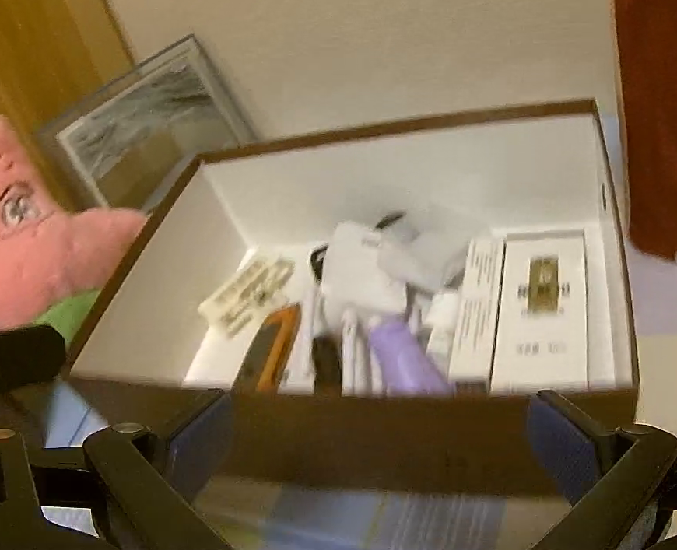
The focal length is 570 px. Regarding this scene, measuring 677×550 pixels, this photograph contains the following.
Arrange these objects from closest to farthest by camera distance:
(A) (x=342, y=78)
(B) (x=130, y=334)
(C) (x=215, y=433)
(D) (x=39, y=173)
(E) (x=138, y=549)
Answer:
(E) (x=138, y=549) < (C) (x=215, y=433) < (B) (x=130, y=334) < (D) (x=39, y=173) < (A) (x=342, y=78)

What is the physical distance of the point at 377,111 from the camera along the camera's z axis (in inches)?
25.44

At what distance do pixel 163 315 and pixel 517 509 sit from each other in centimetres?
30.0

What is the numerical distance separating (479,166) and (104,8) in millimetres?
524

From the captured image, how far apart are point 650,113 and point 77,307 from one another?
474mm

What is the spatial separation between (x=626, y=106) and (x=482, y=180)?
0.448 feet

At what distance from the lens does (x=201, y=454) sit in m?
0.109

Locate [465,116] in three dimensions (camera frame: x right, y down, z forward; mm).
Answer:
(93, -117, 410)

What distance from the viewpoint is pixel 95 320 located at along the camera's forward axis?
38.4 cm

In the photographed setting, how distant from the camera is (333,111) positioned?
0.665 metres

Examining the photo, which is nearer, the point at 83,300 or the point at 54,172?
the point at 83,300

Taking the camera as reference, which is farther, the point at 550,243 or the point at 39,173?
the point at 39,173

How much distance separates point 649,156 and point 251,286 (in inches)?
12.95

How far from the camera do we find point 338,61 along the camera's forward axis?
2.024 feet

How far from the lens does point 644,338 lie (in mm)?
356

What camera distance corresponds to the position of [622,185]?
17.65 inches

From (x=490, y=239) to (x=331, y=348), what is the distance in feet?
0.462

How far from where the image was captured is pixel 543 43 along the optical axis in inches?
20.59

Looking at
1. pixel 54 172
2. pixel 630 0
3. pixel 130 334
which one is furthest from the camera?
pixel 54 172

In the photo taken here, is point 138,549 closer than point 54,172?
Yes

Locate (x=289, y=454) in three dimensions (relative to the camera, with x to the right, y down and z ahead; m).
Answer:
(-0.029, 0.104, 0.327)

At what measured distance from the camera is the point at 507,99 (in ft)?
1.909

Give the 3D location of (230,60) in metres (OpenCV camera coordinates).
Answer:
(-0.132, -0.255, 0.656)
